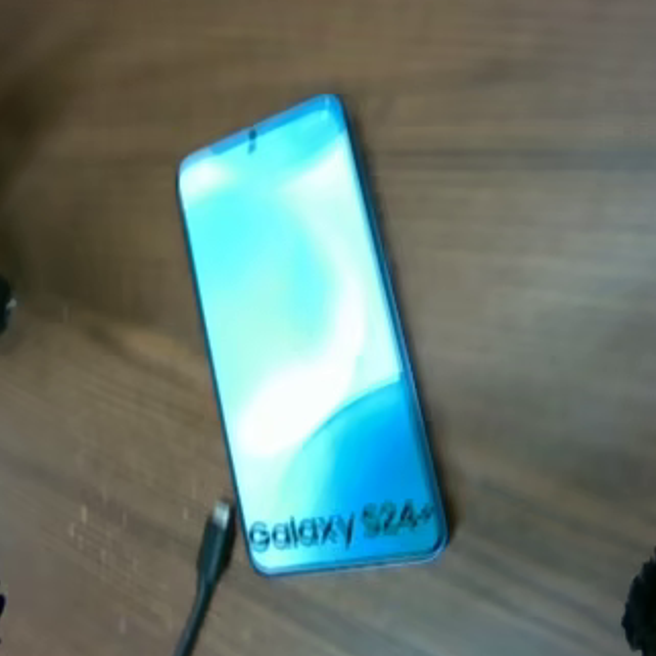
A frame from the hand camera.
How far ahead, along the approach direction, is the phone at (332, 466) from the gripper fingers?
The phone at (332, 466) is 11.4 centimeters ahead.
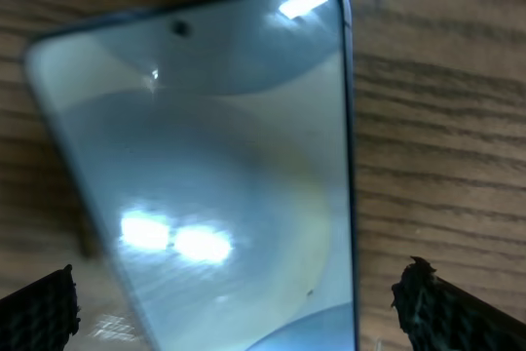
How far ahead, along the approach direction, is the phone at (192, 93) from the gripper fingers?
The phone at (192, 93) is 1.3 centimeters ahead.
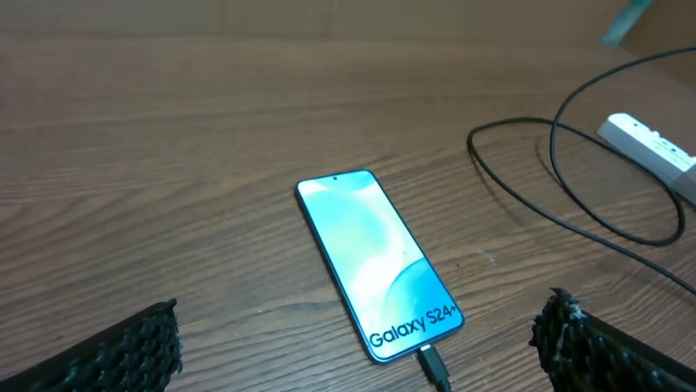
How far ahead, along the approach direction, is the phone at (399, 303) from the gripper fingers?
The phone at (399, 303) is 11.6 centimeters ahead.
